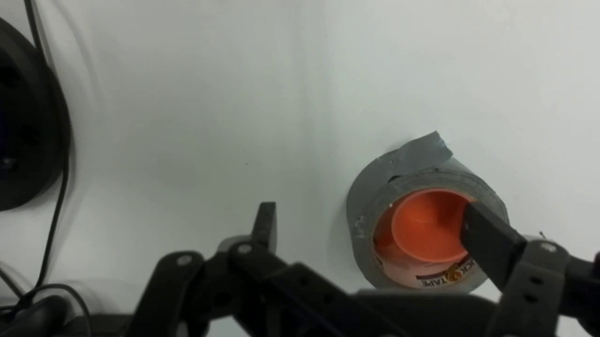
**Find the distance between the label at (x=433, y=281) and the camera.**
~24 cm.

**What's the range from the camera to the spot at (x=420, y=158)?**
~23 cm.

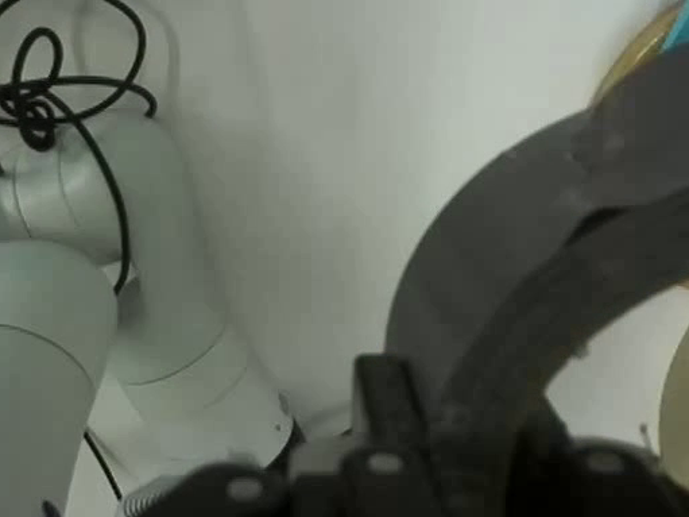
**Find the distance between the gray masking tape at (x=502, y=239) and the camera.**
~14 cm.

**What's the range from the camera to the spot at (x=62, y=382)?**
~37 cm.

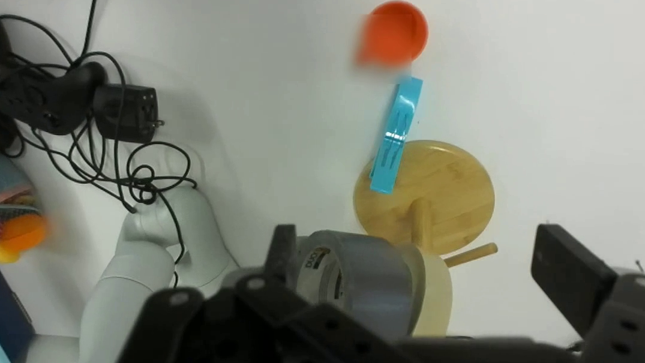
**Find the distance between the spot at (x=644, y=172) and the camera.**
~47 cm.

**What's the range from the camera to the gray tape at (x=377, y=284)?**
~30 cm.

